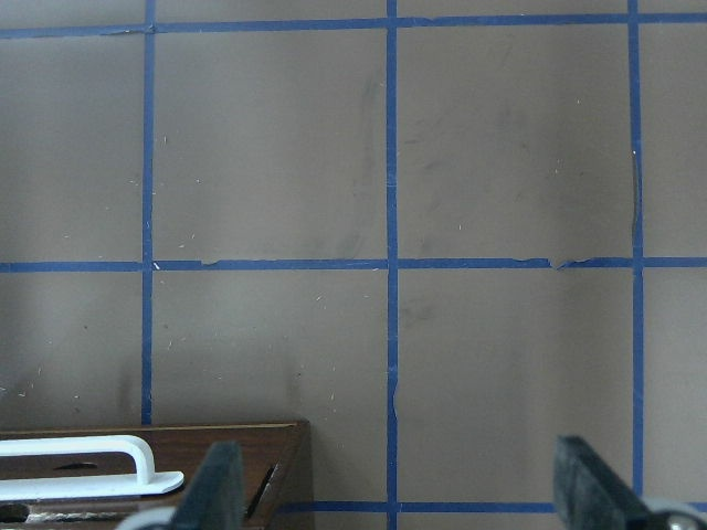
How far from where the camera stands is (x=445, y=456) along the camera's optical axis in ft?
1.644

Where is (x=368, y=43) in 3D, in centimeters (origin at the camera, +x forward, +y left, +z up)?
(50.5, -1.3, 22.0)

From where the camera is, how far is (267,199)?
0.508 meters

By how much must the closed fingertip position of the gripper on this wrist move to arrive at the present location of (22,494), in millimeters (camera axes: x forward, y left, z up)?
(186, 238, -97)

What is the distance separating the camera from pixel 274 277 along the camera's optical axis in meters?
0.507

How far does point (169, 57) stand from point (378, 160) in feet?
0.763

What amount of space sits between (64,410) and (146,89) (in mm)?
331

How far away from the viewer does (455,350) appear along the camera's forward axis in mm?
501

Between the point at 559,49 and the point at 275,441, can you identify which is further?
the point at 559,49

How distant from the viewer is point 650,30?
49.7cm

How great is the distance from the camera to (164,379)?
1.672 feet

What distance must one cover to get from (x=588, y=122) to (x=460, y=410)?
30.7 cm

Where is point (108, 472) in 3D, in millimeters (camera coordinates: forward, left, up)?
(412, 198, -165)

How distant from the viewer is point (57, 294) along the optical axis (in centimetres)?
51.3

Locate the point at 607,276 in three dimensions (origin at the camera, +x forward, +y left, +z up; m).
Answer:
(0.497, -0.244, -0.010)

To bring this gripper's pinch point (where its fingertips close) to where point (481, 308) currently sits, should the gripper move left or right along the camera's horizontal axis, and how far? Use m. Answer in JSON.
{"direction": "right", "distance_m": 0.111}

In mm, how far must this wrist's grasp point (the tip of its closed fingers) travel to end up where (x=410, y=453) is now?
366

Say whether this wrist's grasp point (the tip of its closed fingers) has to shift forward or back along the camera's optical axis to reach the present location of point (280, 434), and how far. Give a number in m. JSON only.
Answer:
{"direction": "forward", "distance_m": 0.317}

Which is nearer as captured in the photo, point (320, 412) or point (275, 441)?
point (275, 441)

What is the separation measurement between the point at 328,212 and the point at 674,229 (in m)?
0.336

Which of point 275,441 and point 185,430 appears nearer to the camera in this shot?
point 275,441

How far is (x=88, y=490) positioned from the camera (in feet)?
1.183

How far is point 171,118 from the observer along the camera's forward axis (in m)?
0.511

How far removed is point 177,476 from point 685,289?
0.485m

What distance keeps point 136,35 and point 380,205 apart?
29.8 cm
